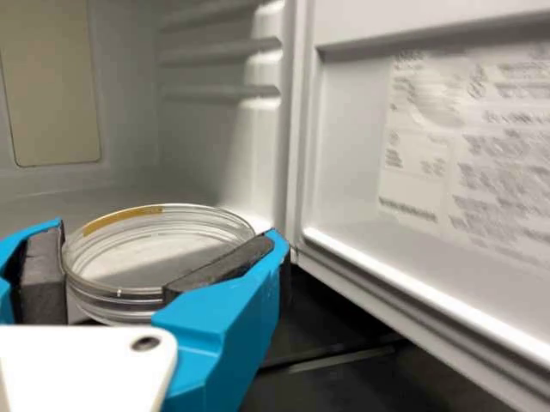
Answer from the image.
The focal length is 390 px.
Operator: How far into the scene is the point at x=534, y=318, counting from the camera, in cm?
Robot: 20.6 cm
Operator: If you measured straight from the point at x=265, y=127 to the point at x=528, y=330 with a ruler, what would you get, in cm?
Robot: 28.7 cm
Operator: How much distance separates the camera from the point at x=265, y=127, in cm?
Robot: 40.8 cm
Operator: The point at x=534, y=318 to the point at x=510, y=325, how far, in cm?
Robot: 1.6 cm
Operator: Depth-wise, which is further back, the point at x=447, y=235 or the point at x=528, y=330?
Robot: The point at x=447, y=235
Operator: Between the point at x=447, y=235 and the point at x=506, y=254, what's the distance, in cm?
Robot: 3.8 cm
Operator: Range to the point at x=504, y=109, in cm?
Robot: 20.7 cm
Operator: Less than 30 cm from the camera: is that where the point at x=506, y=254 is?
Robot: Yep
